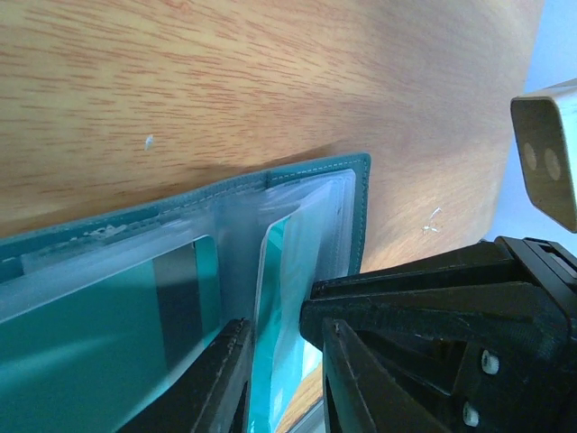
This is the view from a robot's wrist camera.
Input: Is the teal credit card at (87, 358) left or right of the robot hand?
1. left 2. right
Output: 1. left
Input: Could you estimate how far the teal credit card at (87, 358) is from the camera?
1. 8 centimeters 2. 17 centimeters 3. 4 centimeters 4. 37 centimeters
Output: 1. 8 centimeters
